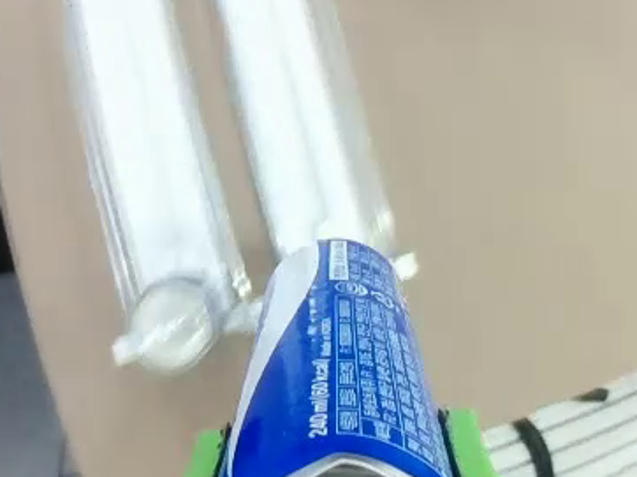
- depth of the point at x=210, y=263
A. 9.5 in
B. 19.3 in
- B
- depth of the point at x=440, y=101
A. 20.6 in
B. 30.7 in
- A
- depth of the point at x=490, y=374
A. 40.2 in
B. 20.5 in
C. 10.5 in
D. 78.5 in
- B
